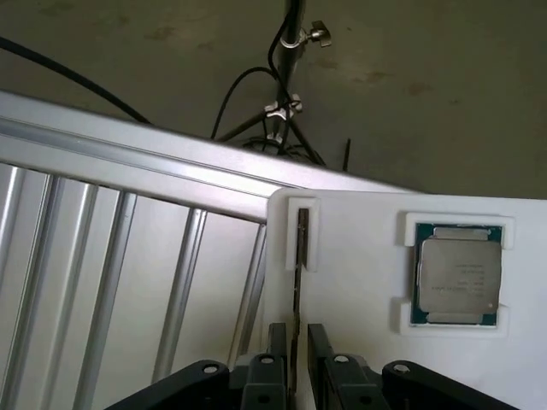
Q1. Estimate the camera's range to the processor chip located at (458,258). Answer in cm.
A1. 17.0 cm.

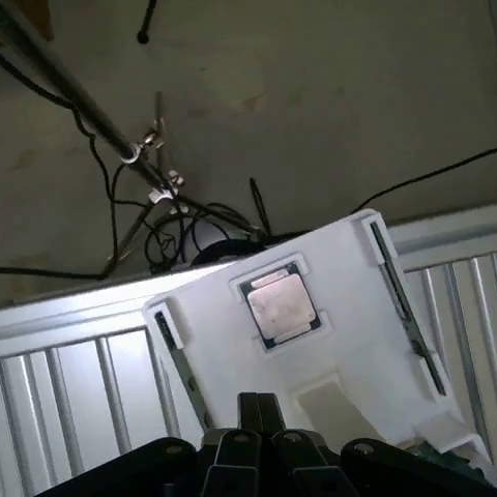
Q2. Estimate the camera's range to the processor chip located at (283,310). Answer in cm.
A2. 29.8 cm.

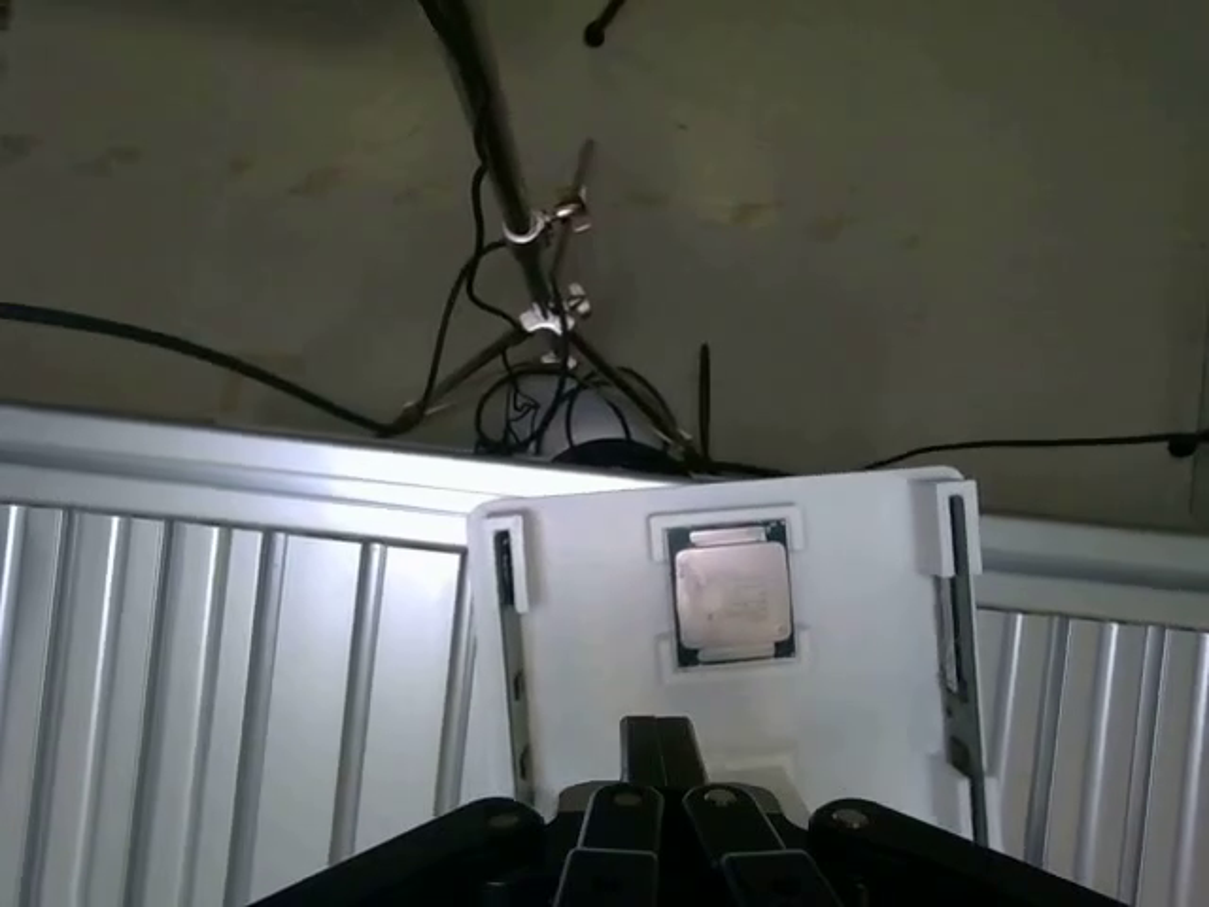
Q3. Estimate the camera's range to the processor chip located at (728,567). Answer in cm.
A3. 27.6 cm.

